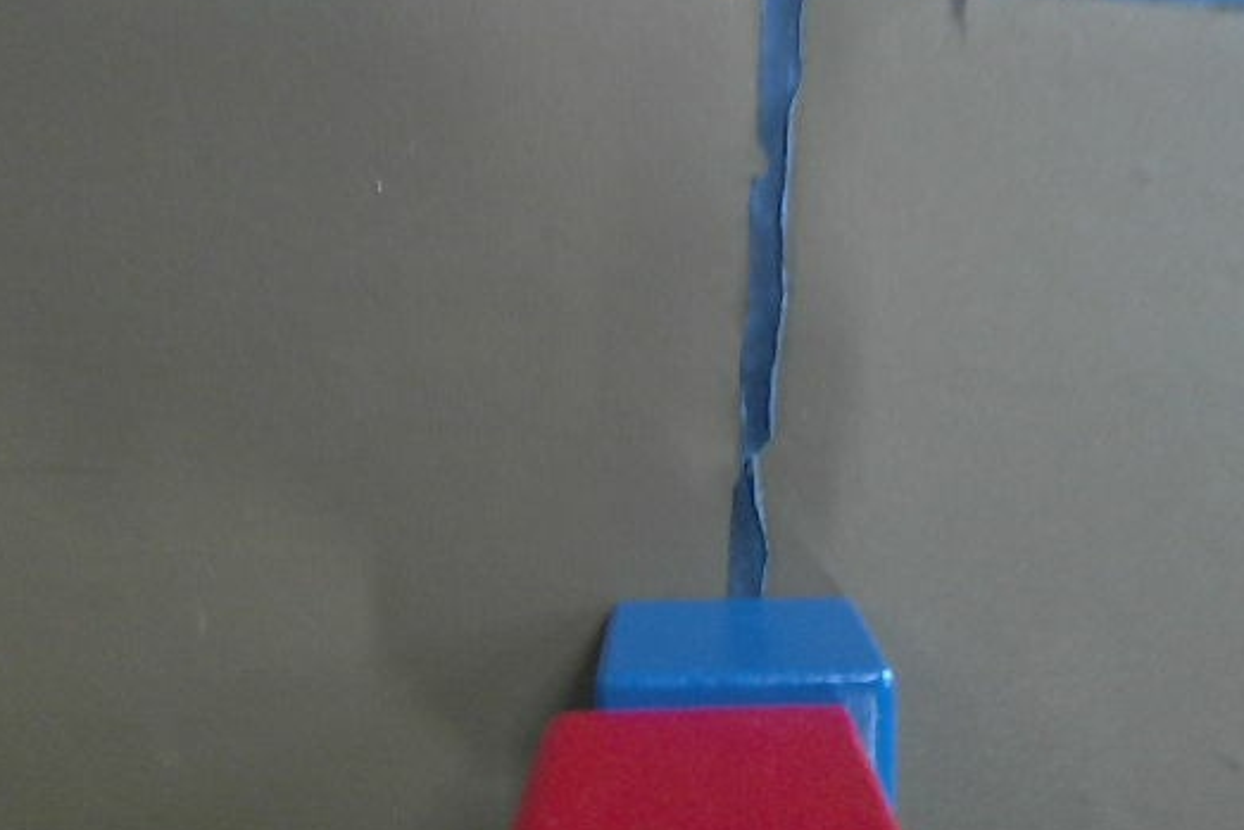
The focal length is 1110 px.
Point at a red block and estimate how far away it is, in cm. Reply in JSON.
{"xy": [778, 774], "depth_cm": 15.5}
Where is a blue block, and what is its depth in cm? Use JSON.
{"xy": [767, 671], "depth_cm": 18.2}
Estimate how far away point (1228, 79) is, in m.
0.24
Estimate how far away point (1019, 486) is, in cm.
23.3
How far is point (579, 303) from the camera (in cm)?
22.7
